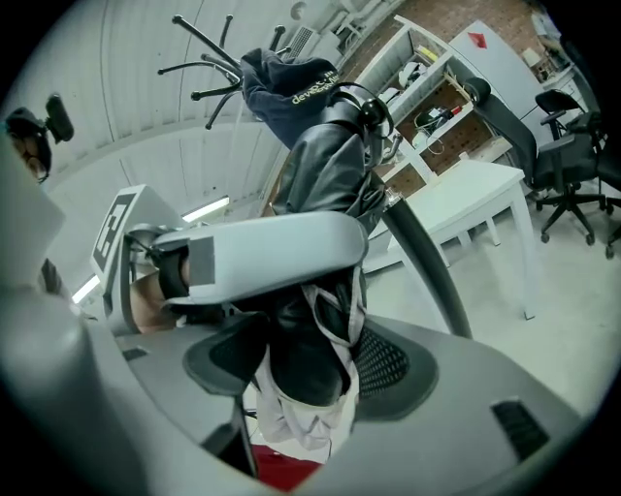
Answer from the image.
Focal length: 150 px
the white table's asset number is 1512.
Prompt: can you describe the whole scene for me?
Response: the view is tilted and rounded by a wide lens, with grey and black gripper parts filling the lower part. behind them, dark clothes and a bag-like item hang on a rack with black prongs, next to a white table and white shelves holding assorted items. black office chairs are on the right, and there's a pale panelled surface on the upper left and some brick wall at the top.

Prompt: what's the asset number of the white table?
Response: the white table's asset number is 1512.

Prompt: Do you think the coat rack at (x=433, y=266) or point (x=398, y=280) is closer to the camera?
Response: the coat rack at (x=433, y=266)

Prompt: Quick one: depth of the point at (x=329, y=175)?
Response: 0.09 m

Prompt: Depth comparison between point (x=249, y=166) and point (x=405, y=235): which is farther?
Response: point (x=249, y=166)

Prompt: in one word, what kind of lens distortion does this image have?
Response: fisheye

Prompt: Estimate how far from the lens point (x=404, y=279) is.
Response: 1.44 m

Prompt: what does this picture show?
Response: a tilted fisheye view of a workshop-like room, with grey robot parts up close, dark clothing on a coat rack, a white table, shelves and black office chairs.

